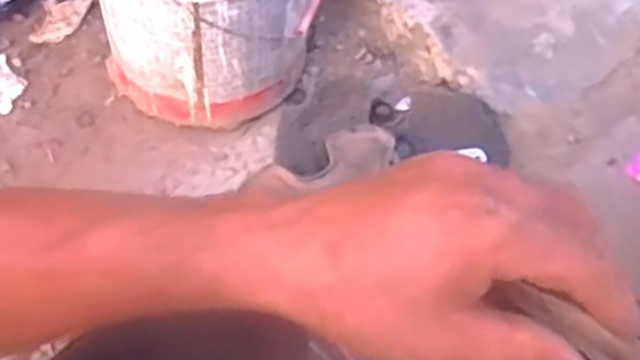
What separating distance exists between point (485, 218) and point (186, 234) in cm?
11.7

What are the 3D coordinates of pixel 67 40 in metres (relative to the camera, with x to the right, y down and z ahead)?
(-0.391, -0.214, 1.167)

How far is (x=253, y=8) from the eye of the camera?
2.924 ft

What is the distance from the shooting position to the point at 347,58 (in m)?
1.16

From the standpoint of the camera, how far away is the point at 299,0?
0.97 m

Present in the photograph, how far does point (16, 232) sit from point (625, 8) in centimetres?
104.7

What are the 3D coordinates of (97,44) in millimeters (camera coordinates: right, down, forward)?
(-341, -205, 1158)

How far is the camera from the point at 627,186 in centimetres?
104.8

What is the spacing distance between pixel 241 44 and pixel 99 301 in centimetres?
63.1

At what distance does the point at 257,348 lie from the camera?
673mm

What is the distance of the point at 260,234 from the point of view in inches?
12.63

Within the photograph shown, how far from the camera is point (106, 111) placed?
1087 millimetres

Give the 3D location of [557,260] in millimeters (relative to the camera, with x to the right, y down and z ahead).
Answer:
(83, 27, 300)

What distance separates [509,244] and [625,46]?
37.58 inches

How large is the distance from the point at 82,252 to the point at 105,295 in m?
0.02

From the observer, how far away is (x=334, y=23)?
1192mm

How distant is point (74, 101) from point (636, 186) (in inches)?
29.90

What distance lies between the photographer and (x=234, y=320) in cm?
66.7
